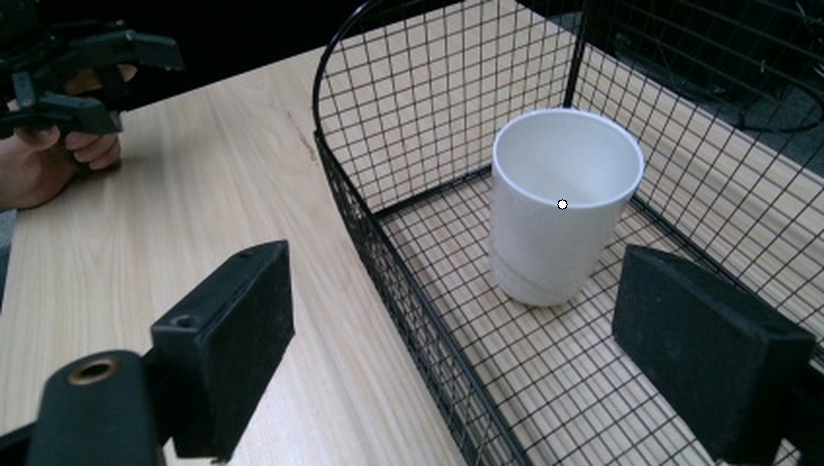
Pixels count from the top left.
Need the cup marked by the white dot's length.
I'd put the cup marked by the white dot at 0.114m.
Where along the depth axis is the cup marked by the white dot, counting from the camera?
It's 0.187m away.
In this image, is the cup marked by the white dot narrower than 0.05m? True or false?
False.
